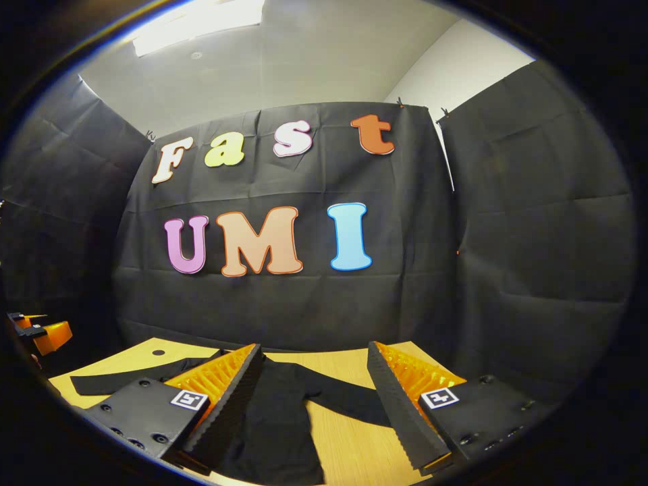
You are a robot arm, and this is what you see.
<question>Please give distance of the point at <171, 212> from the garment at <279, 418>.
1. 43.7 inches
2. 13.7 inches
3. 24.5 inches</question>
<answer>1.</answer>
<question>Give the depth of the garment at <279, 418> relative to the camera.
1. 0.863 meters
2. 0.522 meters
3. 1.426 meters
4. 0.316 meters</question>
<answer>4.</answer>
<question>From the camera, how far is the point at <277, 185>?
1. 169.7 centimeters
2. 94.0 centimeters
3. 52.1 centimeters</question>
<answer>2.</answer>
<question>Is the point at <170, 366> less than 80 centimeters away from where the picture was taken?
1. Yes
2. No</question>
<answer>1.</answer>
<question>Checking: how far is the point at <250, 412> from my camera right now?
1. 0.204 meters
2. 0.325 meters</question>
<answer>2.</answer>
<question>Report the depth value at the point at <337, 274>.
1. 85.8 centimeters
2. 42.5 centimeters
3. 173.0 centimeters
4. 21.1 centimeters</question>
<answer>1.</answer>
